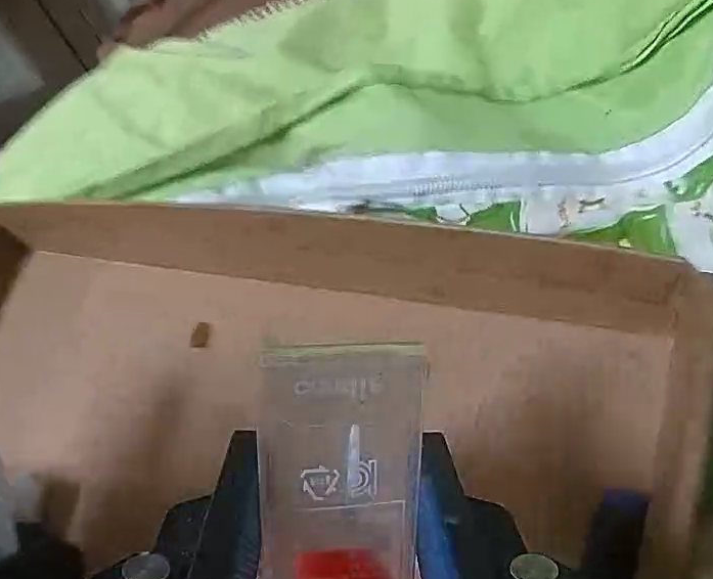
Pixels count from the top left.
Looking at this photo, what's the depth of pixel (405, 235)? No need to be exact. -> It's roughly 176mm from the lens.
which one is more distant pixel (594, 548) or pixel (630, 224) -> The farther one is pixel (630, 224).
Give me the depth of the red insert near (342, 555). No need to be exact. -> About 109mm.
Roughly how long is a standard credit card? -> About 8.6 centimetres
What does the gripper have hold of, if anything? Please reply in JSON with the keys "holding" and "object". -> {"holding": true, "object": "clear plastic case"}
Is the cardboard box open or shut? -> The cardboard box is open at the top.
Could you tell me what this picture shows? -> A black gripper holds a clear plastic case with something red in it over a shallow brown cardboard box, with green and white fabric lying behind.
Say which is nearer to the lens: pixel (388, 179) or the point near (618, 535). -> The point near (618, 535) is closest.
